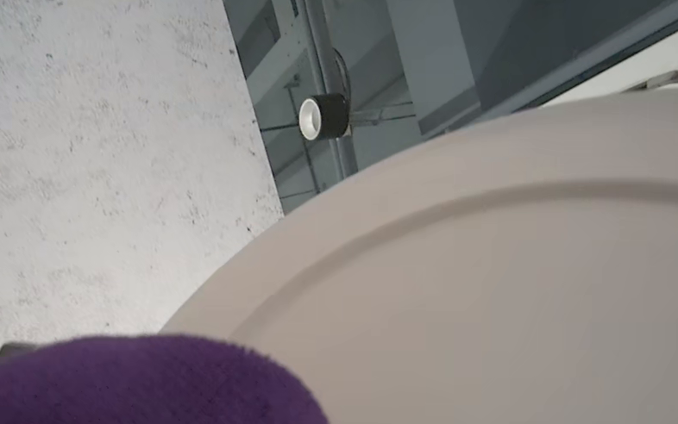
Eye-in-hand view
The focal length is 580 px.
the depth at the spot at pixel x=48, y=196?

65.5 cm

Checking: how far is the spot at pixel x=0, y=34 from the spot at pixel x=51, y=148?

13.3 cm

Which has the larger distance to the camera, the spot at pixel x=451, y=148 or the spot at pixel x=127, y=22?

The spot at pixel x=127, y=22

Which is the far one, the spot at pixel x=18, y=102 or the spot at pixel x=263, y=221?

The spot at pixel x=263, y=221

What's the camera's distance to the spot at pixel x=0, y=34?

66.5 cm

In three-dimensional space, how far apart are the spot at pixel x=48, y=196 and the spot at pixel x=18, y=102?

10.9 cm

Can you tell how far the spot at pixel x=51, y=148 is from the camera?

66.9 cm

